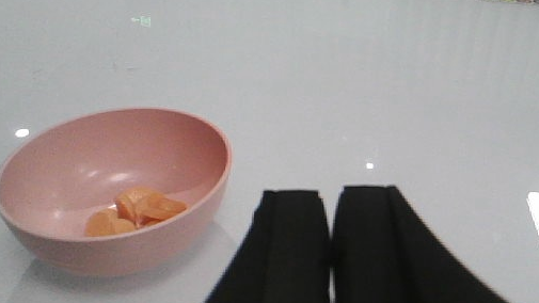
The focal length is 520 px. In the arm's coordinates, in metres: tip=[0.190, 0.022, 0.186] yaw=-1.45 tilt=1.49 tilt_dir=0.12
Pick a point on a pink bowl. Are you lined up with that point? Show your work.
Pink bowl: at (68, 173)
Where the gripper would land, going straight down: (331, 227)
Error right in the image ≈ -0.168 m
Error up in the image ≈ 0.197 m
Image right, in the arm's axes = (cos(yaw), sin(yaw)) = (cos(-1.45), sin(-1.45)) = (0.121, -0.993)
Image up, in the arm's axes = (-sin(yaw), cos(yaw)) = (0.993, 0.121)
Move = error right × image right + error up × image up = -0.168 × (0.121, -0.993) + 0.197 × (0.993, 0.121) = (0.175, 0.191) m
New position = tip + move = (0.190, 0.022) + (0.175, 0.191) = (0.365, 0.213) m
Length of the move = √(0.175² + 0.191²) = 0.259 m
Lined up (within 0.02 m)? 0.259 ≥ 0.02, so no
